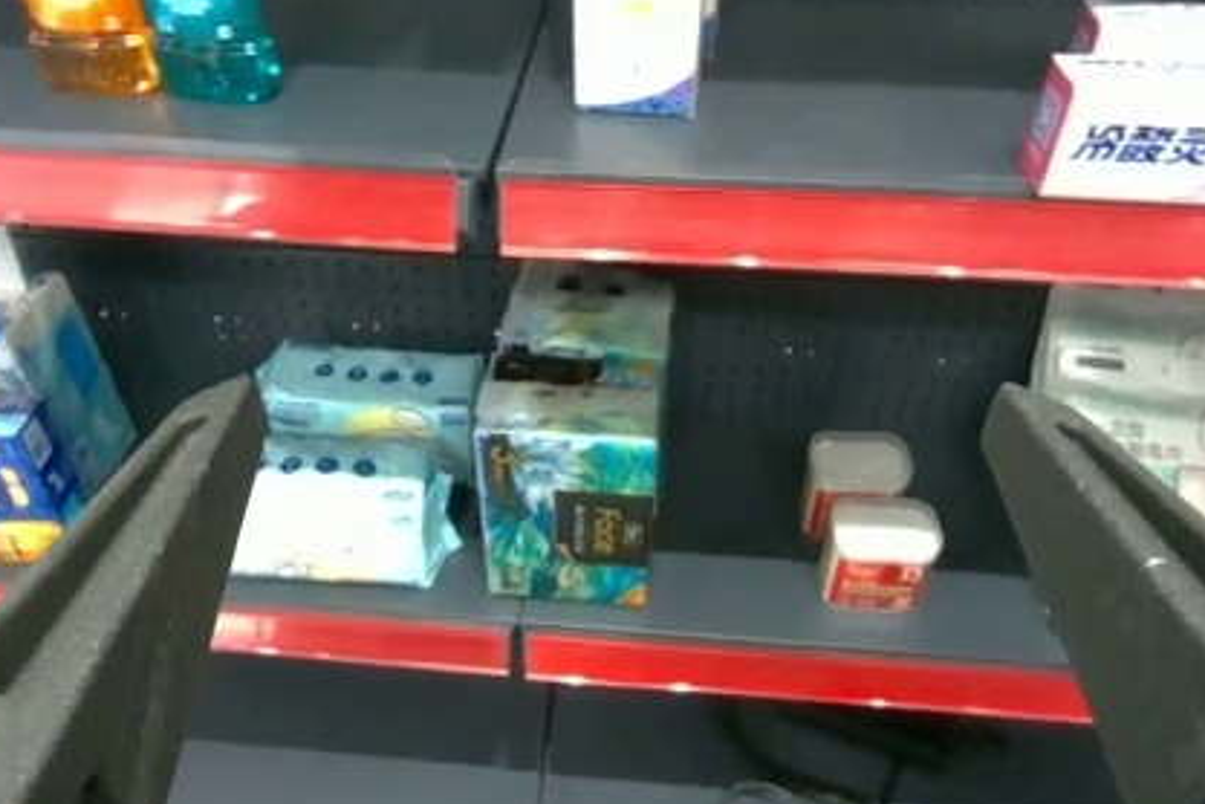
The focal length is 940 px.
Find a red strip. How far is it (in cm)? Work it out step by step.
Location: (897, 235)
Edge pixels: (991, 279), (994, 198)
Apparent span = √((994 − 991)² + (279 − 198)²) = 81 px
True span ≈ 4.1 cm
Distance from the camera = focal length × true span ÷ apparent span = 940 × 4.1 ÷ 81 = 47.6 cm
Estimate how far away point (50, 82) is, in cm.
57.0
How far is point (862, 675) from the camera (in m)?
0.753
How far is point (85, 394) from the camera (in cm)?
83.1
